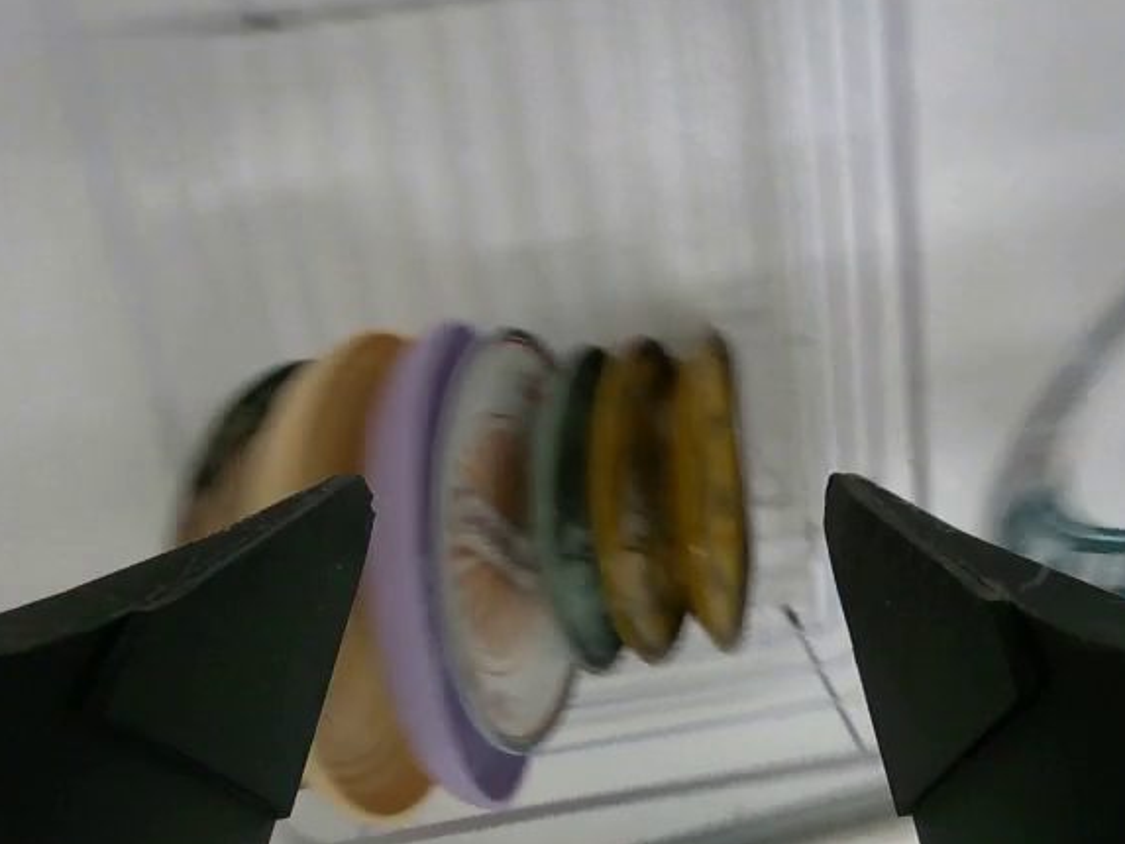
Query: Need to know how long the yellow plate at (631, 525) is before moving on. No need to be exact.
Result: 13 centimetres
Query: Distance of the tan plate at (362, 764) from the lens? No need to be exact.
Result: 26 centimetres
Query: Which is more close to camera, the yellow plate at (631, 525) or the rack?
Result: the yellow plate
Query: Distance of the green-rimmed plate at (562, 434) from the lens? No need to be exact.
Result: 31 centimetres
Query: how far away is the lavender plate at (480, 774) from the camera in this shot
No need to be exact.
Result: 26 centimetres
